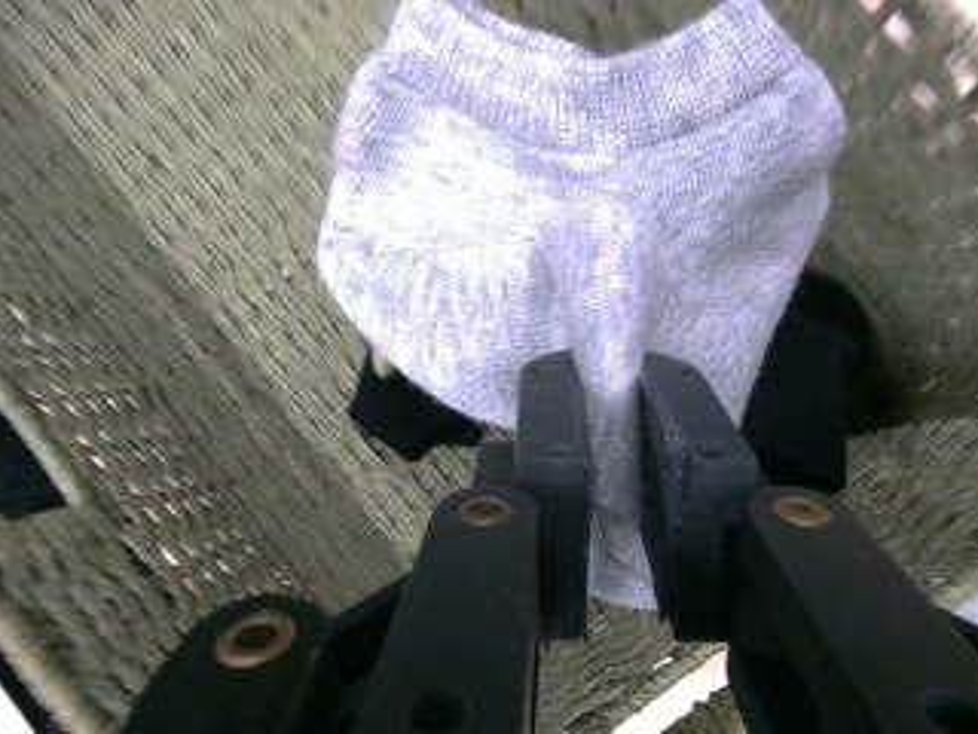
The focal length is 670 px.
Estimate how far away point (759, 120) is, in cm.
10.1
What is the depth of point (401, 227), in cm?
10.6
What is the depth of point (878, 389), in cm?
25.2
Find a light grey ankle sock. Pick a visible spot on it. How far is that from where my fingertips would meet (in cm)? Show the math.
Where the fingertips would meet: at (598, 405), depth: about 11.2 cm
Light grey ankle sock: at (576, 203), depth: about 10.0 cm
Forward = object depth - fingertip depth = 10.0 - 11.2 = -1.2 cm
Right of the fingertips: about -0.4 cm
Down from the fingertips: about -3.1 cm
Total distance = sqrt(forward^2 + right^2 + down^2) = sqrt((-1.2)^2 + (-0.4)^2 + (-3.1)^2) = 3.3 cm
